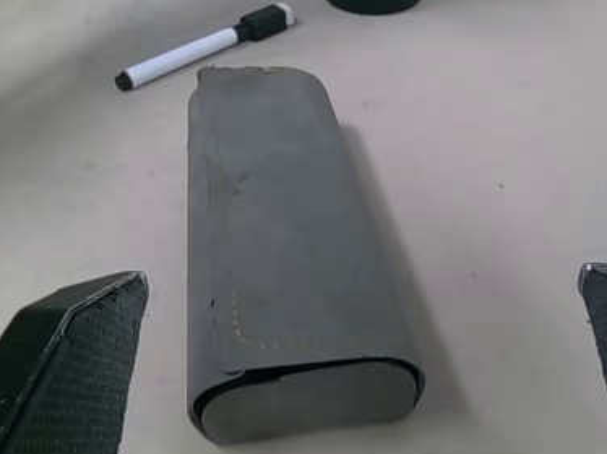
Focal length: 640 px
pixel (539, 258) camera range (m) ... 0.227
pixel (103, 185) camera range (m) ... 0.266
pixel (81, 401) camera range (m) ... 0.075
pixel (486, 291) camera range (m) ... 0.218
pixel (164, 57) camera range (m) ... 0.332
